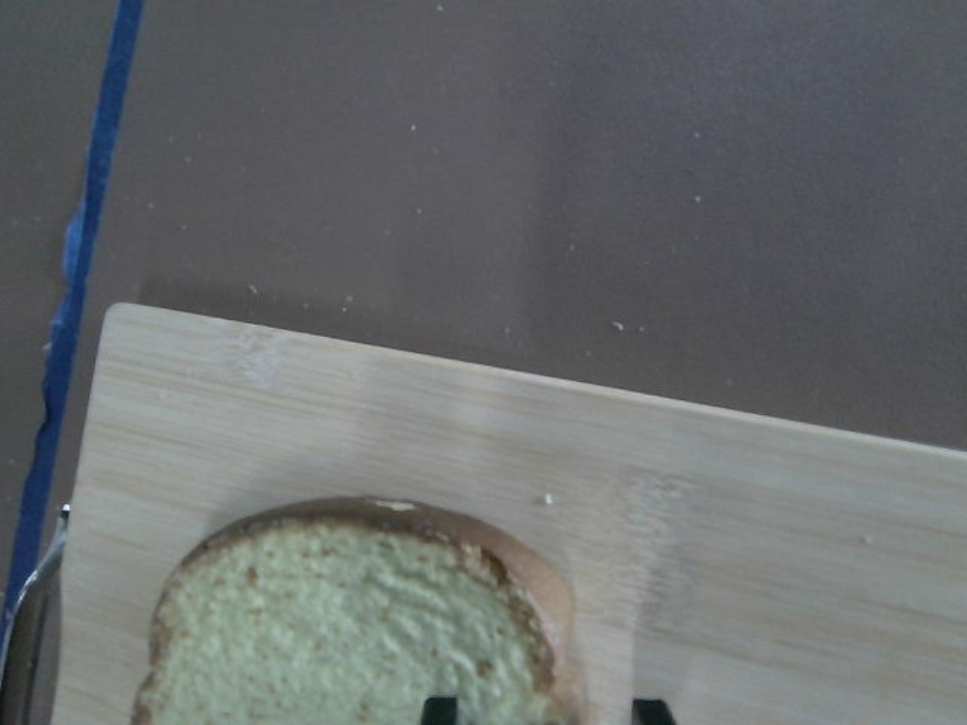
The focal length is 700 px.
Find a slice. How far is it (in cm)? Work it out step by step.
Pixel: (337, 610)
Endpoints: (156, 611), (570, 611)
Apparent span = 570 − 156 = 414 px
Actual span ≈ 10.2 cm
Distance = focal length × actual span ÷ apparent span = 700 × 10.2 ÷ 414 = 17.2 cm
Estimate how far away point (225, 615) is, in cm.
16.8
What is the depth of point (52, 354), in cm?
23.0
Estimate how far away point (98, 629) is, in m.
0.20
